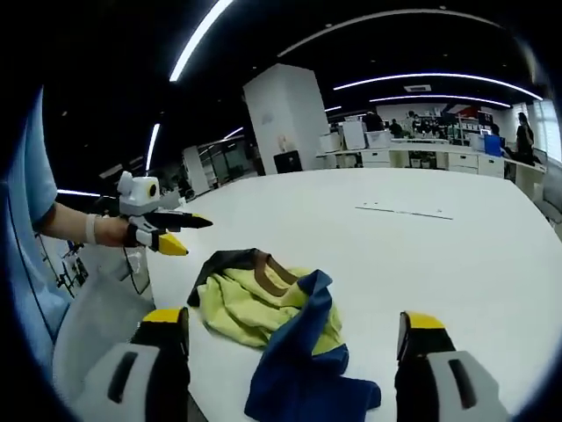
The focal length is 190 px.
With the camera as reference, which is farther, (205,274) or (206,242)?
(206,242)

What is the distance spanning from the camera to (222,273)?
301 mm

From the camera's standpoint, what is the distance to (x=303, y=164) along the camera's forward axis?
2.773m

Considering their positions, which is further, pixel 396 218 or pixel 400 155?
pixel 400 155

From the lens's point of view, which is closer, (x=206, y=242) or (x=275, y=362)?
(x=275, y=362)

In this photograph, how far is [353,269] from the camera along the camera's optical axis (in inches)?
11.76

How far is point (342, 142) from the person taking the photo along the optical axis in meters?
2.441

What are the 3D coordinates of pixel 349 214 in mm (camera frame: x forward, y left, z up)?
(497, -166, 30)

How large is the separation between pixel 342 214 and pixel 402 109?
601.0 centimetres

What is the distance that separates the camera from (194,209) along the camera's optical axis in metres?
1.150

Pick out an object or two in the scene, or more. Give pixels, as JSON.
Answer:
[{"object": "white wristband", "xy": [90, 229]}, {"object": "table", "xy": [457, 255]}]

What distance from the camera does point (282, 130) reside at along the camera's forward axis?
275.1cm

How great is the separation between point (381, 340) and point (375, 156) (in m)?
2.326

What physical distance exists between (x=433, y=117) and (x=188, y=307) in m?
6.352

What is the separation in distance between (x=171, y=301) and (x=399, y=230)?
0.524 m

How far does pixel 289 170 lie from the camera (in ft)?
8.874

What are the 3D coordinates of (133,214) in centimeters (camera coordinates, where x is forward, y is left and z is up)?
(23.6, 26.8, 1.7)

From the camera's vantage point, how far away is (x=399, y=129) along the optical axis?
412.2 cm
